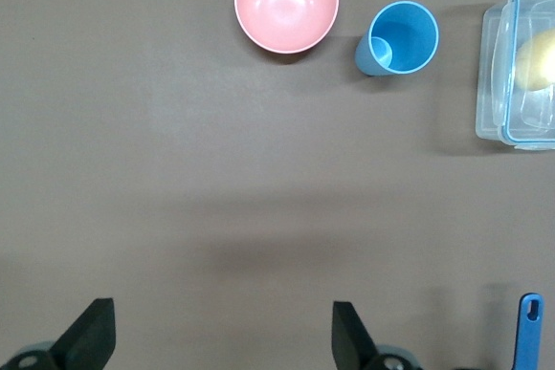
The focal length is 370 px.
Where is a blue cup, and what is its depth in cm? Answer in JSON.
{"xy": [398, 44], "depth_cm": 51.4}
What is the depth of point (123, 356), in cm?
58.4
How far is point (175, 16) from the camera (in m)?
0.530
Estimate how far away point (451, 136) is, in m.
0.554
